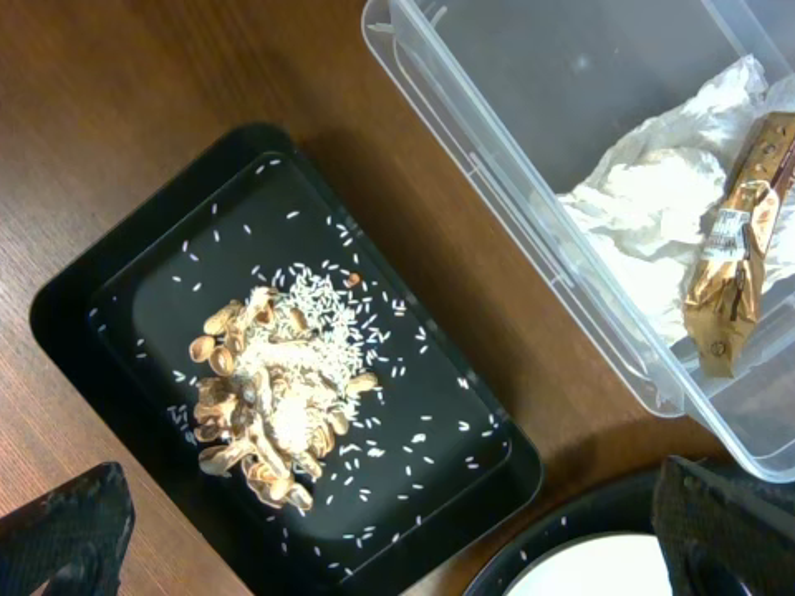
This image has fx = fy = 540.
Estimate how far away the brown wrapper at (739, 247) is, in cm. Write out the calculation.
True size ≈ 14.7 cm
Opposite edges: (703, 370), (780, 113)
Apparent size = √((780 - 703)² + (370 - 113)²) = 268 px
Depth = focal length × true size / apparent size = 540 × 14.7 / 268 = 29.6 cm
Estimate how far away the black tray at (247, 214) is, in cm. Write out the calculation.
True size ≈ 18.9 cm
Opposite edges: (164, 487), (409, 292)
Apparent size = √((409 - 164)² + (487 - 292)²) = 313 px
Depth = focal length × true size / apparent size = 540 × 18.9 / 313 = 32.6 cm
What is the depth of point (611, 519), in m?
0.352
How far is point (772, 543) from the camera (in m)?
0.066
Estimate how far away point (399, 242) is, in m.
0.338
